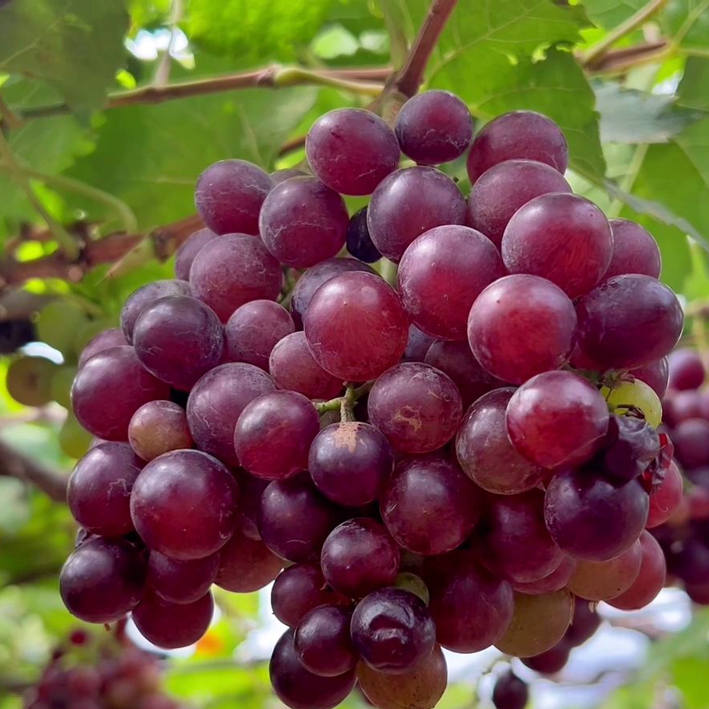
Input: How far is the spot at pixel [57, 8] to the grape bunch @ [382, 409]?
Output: 173mm
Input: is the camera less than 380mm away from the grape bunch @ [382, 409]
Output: yes
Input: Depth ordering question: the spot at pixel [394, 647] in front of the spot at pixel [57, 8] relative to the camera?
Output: yes
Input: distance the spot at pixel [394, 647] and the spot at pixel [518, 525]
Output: 36mm
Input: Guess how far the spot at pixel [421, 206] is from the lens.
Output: 280mm
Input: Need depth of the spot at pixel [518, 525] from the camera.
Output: 261mm
